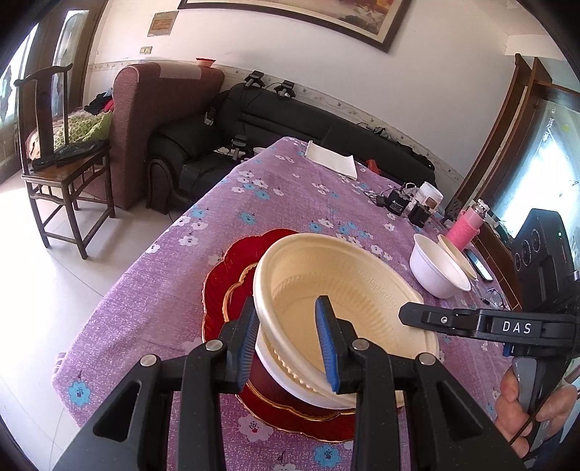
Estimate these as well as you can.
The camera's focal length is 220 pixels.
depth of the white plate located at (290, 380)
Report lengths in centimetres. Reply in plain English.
The white plate located at (290, 380) sits 10.2 centimetres from the camera.
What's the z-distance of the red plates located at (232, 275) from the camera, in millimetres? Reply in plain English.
The z-distance from the camera to the red plates located at (232, 275) is 183 millimetres.
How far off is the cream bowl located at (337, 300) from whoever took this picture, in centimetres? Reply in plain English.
Measured from the camera, the cream bowl located at (337, 300) is 18.3 centimetres away.
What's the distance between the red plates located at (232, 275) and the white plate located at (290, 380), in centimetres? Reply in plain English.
The straight-line distance between the red plates located at (232, 275) and the white plate located at (290, 380) is 10.5 centimetres.
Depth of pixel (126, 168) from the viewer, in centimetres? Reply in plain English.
Pixel (126, 168) appears at a camera distance of 97.6 centimetres.
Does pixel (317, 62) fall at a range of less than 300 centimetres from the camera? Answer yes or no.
Yes
